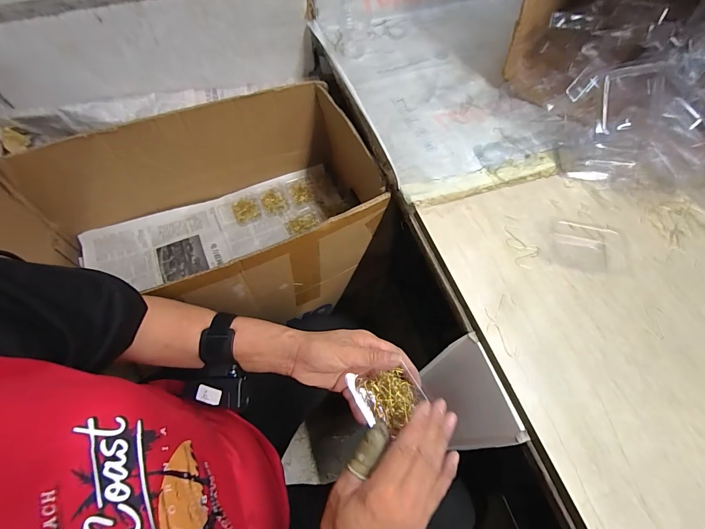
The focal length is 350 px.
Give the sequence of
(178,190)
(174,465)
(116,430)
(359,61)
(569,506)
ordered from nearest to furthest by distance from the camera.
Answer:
(116,430) → (174,465) → (569,506) → (359,61) → (178,190)

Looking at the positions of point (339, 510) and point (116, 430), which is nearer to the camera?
point (116, 430)

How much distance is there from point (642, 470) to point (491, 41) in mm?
724

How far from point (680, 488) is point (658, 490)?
2.2cm

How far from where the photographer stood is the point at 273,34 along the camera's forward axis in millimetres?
719

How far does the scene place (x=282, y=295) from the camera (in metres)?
0.602

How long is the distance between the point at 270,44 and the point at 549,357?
767mm

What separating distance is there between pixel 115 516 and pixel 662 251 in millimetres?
627

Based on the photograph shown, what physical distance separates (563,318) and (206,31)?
789 mm

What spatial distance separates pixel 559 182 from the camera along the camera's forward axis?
518mm

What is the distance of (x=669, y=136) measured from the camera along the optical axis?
1.613 feet

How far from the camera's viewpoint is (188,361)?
39.7 centimetres

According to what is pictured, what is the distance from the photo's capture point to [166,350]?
377 millimetres

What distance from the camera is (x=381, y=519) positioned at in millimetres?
269

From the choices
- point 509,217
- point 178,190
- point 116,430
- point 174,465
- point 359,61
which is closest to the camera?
point 116,430

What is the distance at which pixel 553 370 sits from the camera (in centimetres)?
37.7

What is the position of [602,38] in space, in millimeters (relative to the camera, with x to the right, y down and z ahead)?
(379, -342, 530)

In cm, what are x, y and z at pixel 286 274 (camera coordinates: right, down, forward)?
(-10.4, 1.6, 55.1)

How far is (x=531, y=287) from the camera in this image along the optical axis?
1.409 feet

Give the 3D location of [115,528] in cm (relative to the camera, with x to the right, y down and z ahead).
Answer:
(-14.8, 16.5, 21.8)

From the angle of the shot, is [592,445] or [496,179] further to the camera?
[496,179]

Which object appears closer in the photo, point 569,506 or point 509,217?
point 569,506

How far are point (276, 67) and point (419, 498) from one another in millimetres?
823
